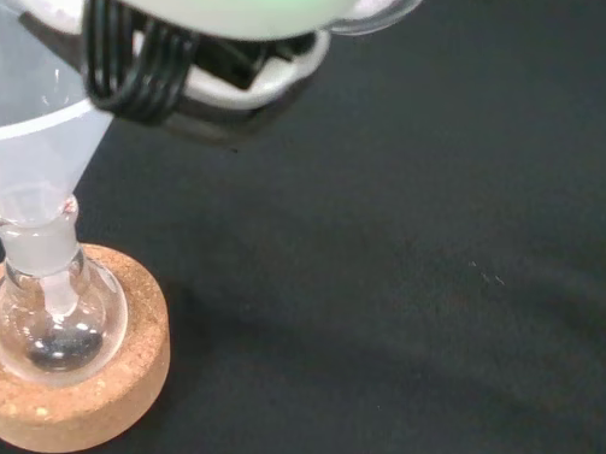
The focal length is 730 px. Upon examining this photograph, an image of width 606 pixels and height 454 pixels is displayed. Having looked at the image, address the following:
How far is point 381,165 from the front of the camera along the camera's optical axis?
1.286 feet

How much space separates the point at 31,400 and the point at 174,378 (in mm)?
58

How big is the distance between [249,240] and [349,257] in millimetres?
48

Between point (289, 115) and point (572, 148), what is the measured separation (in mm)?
161

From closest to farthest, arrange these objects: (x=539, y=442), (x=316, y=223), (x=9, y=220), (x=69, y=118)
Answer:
(x=69, y=118) → (x=9, y=220) → (x=539, y=442) → (x=316, y=223)

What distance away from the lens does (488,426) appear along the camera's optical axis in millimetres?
302

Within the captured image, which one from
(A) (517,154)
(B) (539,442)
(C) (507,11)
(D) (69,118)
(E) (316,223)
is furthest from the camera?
(C) (507,11)

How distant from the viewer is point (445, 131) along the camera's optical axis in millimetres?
414

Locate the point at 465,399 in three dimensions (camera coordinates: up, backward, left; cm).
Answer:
(-7.2, -30.8, -6.8)

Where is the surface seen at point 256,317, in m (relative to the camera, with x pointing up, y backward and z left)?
(-0.040, -0.323, 0.021)

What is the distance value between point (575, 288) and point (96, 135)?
0.246 m

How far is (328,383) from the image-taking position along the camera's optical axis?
0.306 m

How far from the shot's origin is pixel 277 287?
335 mm

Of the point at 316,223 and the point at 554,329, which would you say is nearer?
the point at 554,329

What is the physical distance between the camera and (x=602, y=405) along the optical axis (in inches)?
12.34

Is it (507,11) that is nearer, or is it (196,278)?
(196,278)

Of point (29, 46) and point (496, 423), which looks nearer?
point (29, 46)

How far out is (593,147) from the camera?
1.371 feet

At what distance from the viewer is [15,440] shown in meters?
0.273

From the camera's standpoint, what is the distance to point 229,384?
0.302 metres

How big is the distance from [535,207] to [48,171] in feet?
0.870

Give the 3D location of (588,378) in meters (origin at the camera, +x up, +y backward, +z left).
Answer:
(-0.066, -0.321, -0.124)

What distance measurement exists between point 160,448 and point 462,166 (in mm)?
216
